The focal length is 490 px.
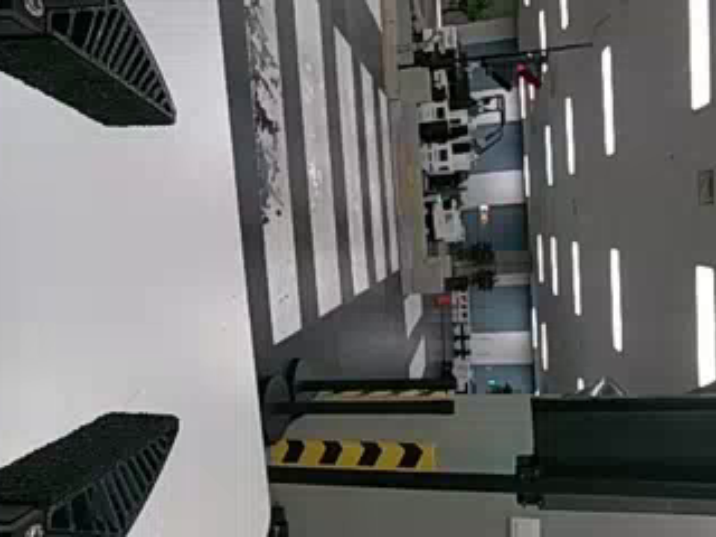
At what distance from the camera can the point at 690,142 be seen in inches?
147.62

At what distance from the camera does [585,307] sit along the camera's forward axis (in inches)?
300.62

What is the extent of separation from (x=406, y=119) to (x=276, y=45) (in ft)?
16.173

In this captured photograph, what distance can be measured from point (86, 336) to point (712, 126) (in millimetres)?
4202

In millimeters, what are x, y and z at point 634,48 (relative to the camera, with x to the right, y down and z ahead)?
(2808, -2246, 4888)

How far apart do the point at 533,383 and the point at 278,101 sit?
10.368 m

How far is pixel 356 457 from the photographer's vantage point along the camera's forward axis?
88.53 inches

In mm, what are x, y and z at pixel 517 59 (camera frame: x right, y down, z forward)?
(1973, -2590, 5964)

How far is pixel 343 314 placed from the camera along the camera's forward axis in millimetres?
3797

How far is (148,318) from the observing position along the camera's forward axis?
1.405 feet

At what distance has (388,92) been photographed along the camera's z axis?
20.430ft

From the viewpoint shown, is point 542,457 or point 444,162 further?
point 444,162

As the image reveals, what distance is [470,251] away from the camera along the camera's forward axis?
11781 millimetres

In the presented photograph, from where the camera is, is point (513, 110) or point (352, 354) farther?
point (513, 110)

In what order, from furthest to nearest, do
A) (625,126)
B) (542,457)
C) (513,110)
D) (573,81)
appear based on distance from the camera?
(513,110) > (573,81) > (625,126) > (542,457)

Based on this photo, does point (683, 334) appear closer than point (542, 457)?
No

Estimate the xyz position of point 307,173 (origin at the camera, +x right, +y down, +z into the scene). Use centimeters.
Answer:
(-32.7, -61.5, 313.7)

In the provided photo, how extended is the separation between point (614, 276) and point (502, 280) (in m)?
6.381

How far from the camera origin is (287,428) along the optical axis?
248.9 centimetres

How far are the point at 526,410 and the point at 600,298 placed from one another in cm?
478.0

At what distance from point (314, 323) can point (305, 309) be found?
7.01 inches

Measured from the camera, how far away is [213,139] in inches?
21.64

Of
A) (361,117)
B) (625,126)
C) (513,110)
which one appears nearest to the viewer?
(361,117)
